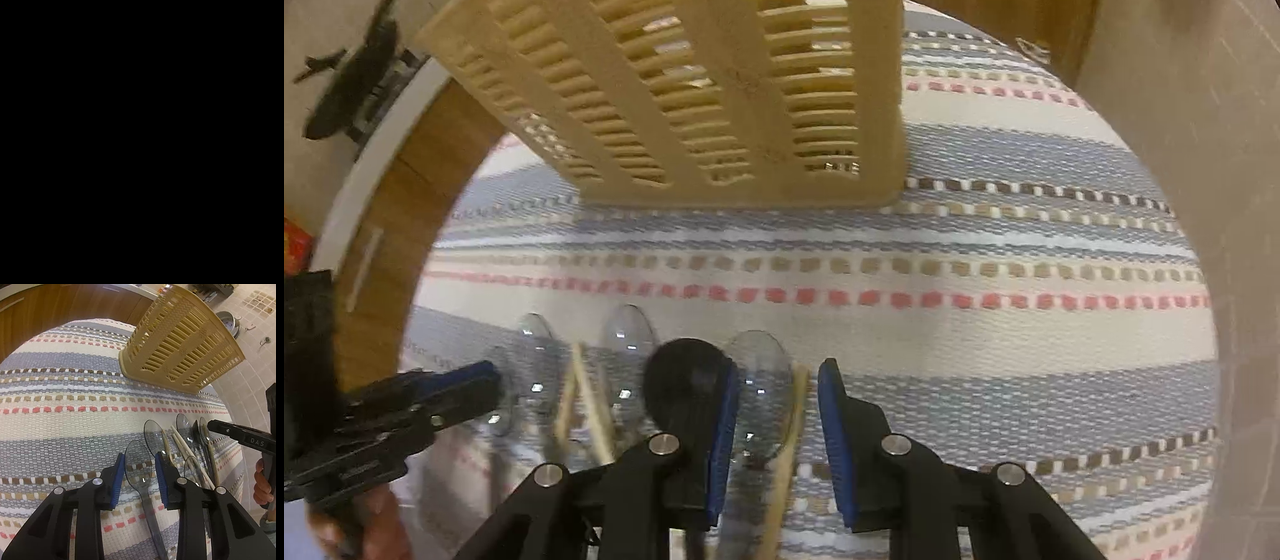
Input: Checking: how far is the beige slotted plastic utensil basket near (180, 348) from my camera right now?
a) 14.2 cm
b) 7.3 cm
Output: a
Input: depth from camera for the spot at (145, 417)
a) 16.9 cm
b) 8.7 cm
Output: a
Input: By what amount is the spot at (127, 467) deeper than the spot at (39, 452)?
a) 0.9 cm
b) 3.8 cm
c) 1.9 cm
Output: b
